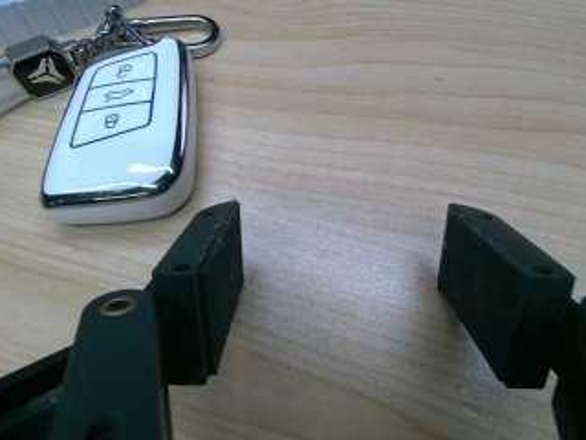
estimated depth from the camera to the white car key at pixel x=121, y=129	114 millimetres.
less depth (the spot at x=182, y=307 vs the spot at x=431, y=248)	The spot at x=182, y=307.
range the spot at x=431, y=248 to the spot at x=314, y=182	40 millimetres.
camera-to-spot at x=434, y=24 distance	161 millimetres.
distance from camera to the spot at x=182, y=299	66 millimetres.
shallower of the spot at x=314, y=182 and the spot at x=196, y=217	The spot at x=196, y=217.
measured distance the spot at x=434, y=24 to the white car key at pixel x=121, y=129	128 millimetres.
